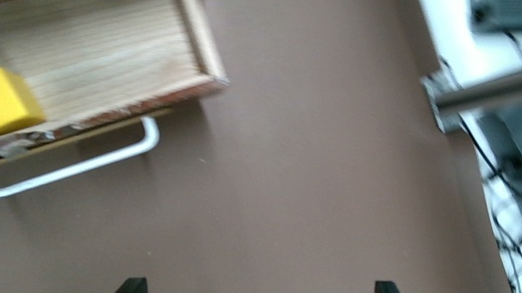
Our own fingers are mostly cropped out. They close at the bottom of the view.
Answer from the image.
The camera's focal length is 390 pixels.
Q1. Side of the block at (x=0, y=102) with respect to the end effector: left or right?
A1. left

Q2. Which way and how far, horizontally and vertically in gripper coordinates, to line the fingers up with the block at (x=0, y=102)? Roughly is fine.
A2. 25 centimetres left, 8 centimetres up

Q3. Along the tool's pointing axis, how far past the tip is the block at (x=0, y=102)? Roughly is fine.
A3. 19 centimetres

